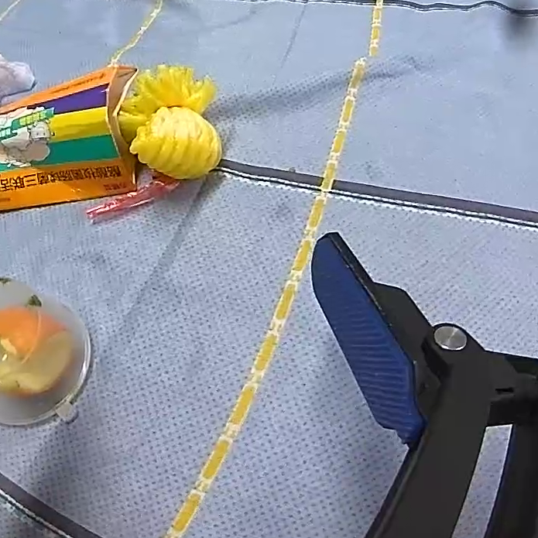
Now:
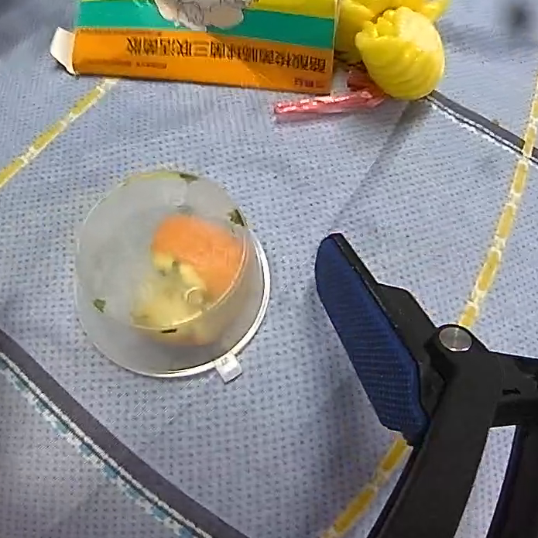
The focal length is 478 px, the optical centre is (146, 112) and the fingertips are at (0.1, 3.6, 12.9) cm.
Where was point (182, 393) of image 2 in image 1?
[39, 435]
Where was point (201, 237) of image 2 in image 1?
[12, 319]
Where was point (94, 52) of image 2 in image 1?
out of view
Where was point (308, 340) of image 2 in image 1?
[125, 384]
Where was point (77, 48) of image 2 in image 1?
out of view
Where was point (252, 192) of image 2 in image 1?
[77, 282]
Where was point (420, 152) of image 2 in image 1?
[214, 217]
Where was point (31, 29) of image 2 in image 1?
out of view
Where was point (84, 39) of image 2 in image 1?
out of view
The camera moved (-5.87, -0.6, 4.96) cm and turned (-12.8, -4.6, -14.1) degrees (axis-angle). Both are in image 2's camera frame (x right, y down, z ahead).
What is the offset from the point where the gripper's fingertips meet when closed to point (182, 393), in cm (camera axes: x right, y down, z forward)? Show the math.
In image 1: (39, 435)
Lens distortion: too large to triangulate
Estimated depth ≈ 11.3 cm
Right of the camera ≈ 1.0 cm
Down from the camera ≈ 7.6 cm
From the fingertips = (right, down, depth) - fingertips = (1.0, 7.6, 11.3) - (0.1, 3.6, 12.9) = (0.9, 4.0, -1.6) cm
Is that point where the fingertips would close? no
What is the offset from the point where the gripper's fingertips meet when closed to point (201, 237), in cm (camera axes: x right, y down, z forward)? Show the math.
In image 1: (12, 319)
Lens distortion: too large to triangulate
Estimated depth ≈ 11.3 cm
Right of the camera = (x - centre x) · depth / focal length = (201 - 146) · 11.3 / 478 = 1.3 cm
Down from the camera = (y - centre y) · depth / focal length = (237 - 112) · 11.3 / 478 = 3.0 cm
From the fingertips = (right, down, depth) - fingertips = (1.3, 3.0, 11.3) - (0.1, 3.6, 12.9) = (1.2, -0.6, -1.6) cm
Is that point where the fingertips would close? maybe
